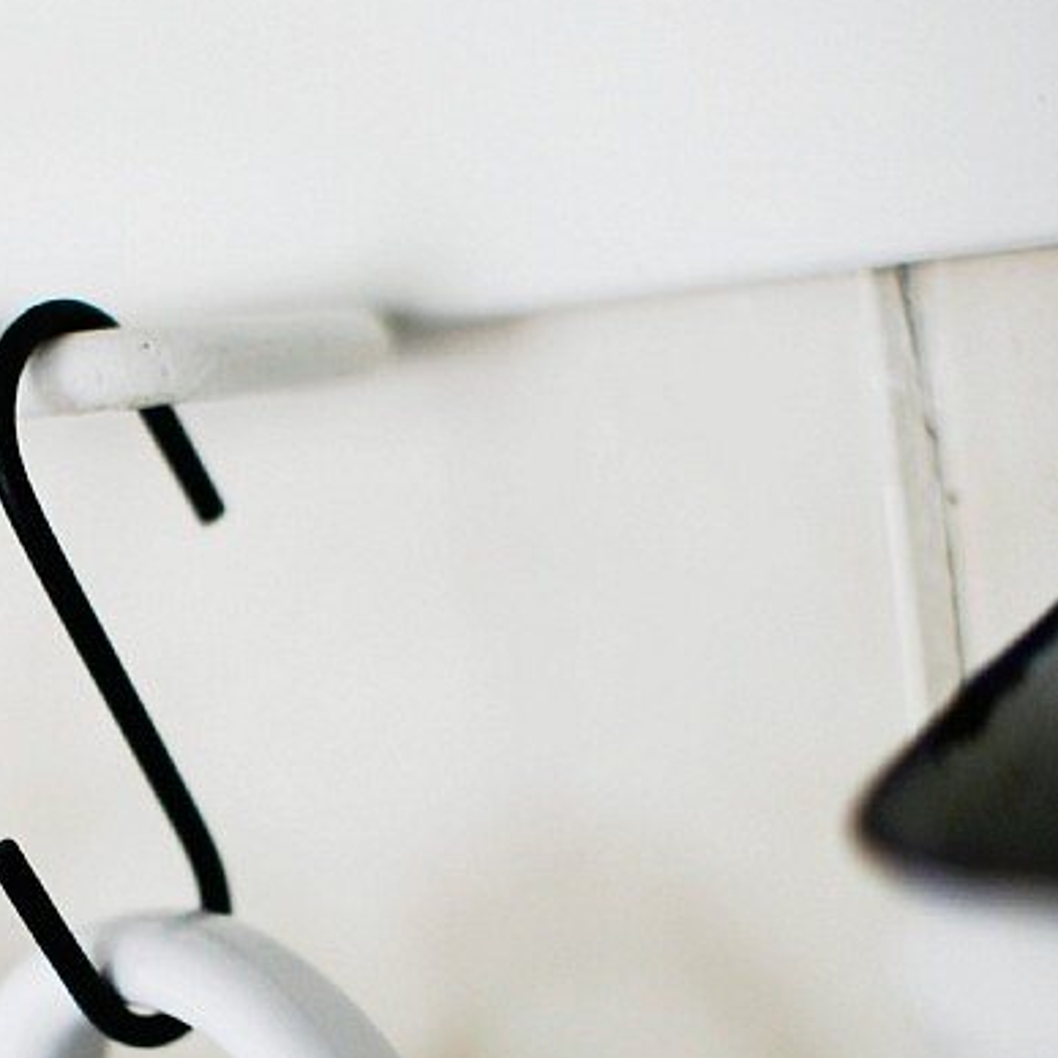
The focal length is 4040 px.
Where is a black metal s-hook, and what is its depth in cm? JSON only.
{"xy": [102, 672], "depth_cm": 31.0}
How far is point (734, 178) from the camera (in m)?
0.320
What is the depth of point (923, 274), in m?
0.321
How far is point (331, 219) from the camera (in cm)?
33.7
